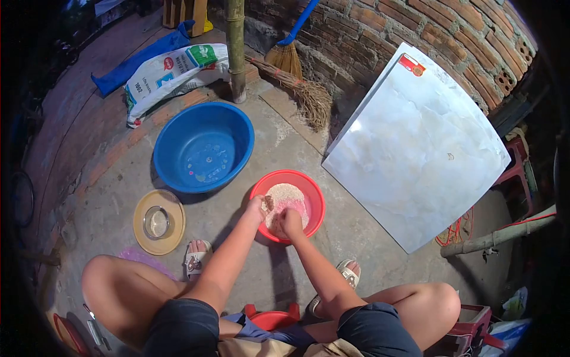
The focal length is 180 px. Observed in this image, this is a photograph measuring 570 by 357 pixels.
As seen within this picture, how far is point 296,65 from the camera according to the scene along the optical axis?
891 mm

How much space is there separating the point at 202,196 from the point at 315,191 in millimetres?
443

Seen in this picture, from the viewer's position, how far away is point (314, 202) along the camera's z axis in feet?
2.212

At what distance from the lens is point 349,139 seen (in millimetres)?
687

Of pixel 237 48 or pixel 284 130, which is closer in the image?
pixel 237 48

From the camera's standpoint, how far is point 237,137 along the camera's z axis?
0.785 metres

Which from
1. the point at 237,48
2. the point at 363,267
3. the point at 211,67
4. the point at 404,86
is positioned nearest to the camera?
the point at 404,86

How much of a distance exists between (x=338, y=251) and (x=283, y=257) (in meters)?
0.213

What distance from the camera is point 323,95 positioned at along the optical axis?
84.3cm

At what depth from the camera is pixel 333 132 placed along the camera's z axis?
85.7 cm

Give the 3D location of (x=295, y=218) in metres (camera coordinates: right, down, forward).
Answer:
(0.020, 0.123, 0.548)

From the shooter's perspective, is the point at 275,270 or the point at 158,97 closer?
the point at 275,270

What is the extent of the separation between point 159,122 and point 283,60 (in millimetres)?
748

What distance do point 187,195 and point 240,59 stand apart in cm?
59.0

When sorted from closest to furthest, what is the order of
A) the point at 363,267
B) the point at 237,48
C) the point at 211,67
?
the point at 237,48, the point at 363,267, the point at 211,67

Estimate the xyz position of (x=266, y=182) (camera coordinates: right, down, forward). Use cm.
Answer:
(-8.1, 1.9, 65.3)

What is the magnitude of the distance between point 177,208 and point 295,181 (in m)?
0.490

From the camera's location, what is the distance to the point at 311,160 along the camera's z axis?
79.9 cm

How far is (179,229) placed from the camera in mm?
592

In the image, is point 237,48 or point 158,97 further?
point 158,97

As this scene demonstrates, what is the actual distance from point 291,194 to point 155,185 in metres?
0.601

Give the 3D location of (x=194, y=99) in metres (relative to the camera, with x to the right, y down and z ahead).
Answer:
(-0.478, -0.392, 0.778)

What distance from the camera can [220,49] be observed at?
2.605ft
